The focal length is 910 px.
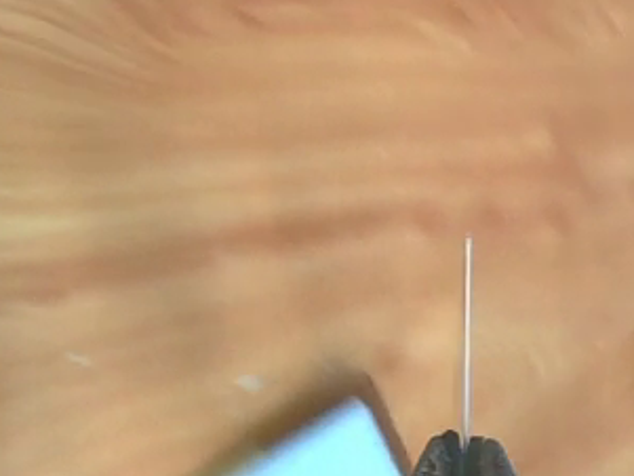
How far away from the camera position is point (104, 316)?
0.332 meters

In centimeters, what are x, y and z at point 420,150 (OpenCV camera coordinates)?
(5.1, -4.2, 44.8)

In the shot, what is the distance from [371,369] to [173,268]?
10.6cm

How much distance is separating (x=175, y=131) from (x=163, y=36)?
0.035m

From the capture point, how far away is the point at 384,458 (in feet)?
1.255

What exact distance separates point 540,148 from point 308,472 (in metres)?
0.250

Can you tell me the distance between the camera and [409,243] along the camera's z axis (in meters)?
0.435

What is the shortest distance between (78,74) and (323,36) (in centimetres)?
11.9

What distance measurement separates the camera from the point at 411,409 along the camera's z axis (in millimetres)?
421

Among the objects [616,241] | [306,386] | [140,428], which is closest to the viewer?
[140,428]

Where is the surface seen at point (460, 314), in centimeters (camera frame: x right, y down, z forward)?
(7.2, 3.8, 45.0)

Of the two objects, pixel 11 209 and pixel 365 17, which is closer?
pixel 11 209

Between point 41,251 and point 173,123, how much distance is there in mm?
73

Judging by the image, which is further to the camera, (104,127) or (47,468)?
(104,127)

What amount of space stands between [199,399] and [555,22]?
0.323 m

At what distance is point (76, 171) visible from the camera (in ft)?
1.097

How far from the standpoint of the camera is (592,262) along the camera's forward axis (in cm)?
53.5

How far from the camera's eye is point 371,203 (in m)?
0.421

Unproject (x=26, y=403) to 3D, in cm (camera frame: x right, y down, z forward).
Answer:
(-9.3, 5.5, 31.1)

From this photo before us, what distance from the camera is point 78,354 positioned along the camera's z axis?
0.324 metres

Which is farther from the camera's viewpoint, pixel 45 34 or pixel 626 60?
pixel 626 60

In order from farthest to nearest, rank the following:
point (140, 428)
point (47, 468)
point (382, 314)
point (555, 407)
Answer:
1. point (555, 407)
2. point (382, 314)
3. point (140, 428)
4. point (47, 468)

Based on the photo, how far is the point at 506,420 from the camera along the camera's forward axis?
463 mm
